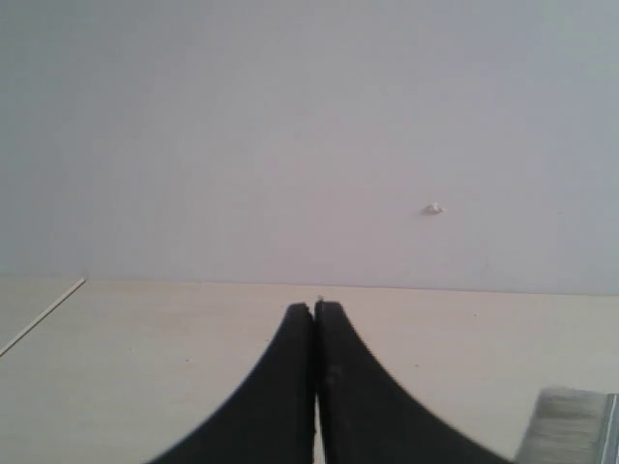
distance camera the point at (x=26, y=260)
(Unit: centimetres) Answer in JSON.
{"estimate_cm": 72.0}
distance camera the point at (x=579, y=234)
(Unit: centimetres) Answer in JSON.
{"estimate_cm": 66.5}
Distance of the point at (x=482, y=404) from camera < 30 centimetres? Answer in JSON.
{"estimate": false}
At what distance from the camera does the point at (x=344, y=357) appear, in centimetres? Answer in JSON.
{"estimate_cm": 8.8}
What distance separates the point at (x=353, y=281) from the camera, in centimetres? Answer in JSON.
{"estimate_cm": 71.2}
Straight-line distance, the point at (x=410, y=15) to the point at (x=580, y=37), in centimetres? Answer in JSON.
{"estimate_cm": 20.2}
